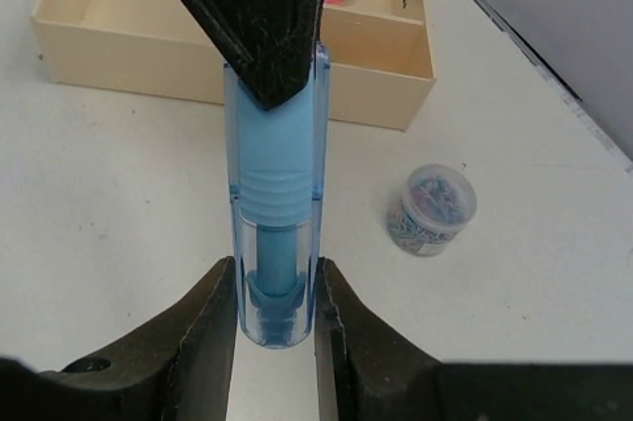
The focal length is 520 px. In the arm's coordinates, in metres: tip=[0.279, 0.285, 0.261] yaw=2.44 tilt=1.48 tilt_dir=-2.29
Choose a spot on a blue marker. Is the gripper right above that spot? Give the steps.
Blue marker: pixel (276, 145)
Where the gripper would land: (277, 270)
Error right in the picture: about -0.006 m
Error up in the picture: about 0.017 m
Picture right, in the arm's axes = (cos(yaw), sin(yaw)) = (cos(2.44), sin(2.44)) = (-0.764, 0.645)
Picture up, in the arm's axes = (-sin(yaw), cos(yaw)) = (-0.645, -0.764)
Move = error right * picture right + error up * picture up = -0.006 * (-0.764, 0.645) + 0.017 * (-0.645, -0.764) = (-0.006, -0.017) m
Goal = tip + move = (0.279, 0.285) + (-0.006, -0.017) = (0.273, 0.268) m
Length of the move = sqrt((-0.006)^2 + (-0.017)^2) = 0.018 m
Lined up (within 0.02 m)? 0.018 < 0.02, so yes
